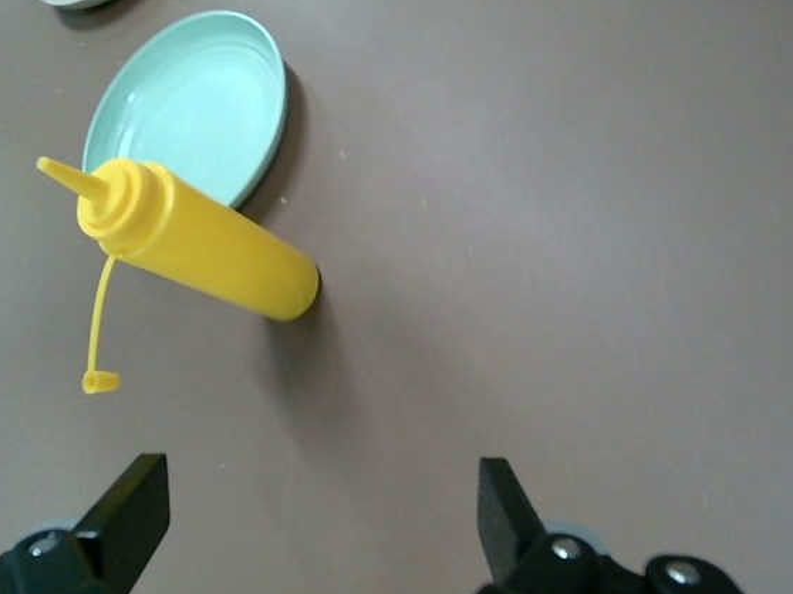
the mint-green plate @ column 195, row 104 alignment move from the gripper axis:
left: 4.9 in, up: 6.4 in
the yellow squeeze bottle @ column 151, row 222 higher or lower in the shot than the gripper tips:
higher
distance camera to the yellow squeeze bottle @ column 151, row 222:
9.2 in
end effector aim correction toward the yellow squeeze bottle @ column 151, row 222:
left: 3.1 in, up: 2.8 in
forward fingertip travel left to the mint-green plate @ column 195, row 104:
12.1 in
